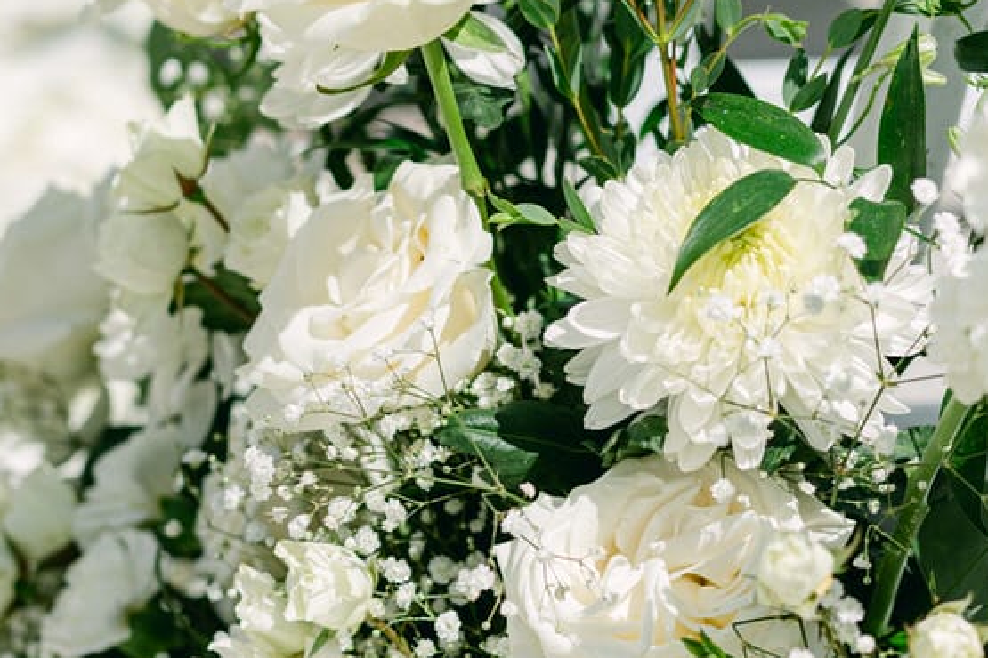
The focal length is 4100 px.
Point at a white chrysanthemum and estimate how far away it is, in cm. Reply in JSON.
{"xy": [732, 308], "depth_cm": 113.9}
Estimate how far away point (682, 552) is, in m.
1.180
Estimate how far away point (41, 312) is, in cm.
148.4
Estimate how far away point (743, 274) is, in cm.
114.4
